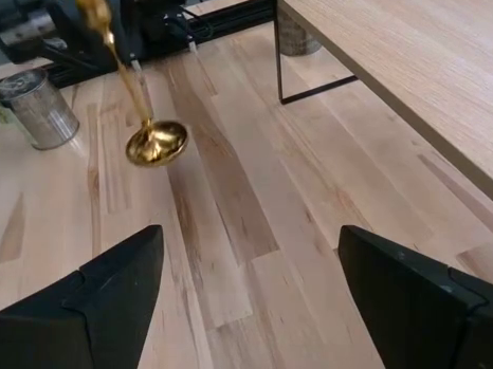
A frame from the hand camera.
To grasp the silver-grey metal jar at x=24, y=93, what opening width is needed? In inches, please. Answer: Roughly 3 inches.
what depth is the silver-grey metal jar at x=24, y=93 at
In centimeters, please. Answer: Roughly 46 centimeters.
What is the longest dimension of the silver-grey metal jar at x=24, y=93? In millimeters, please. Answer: Roughly 115 millimeters.
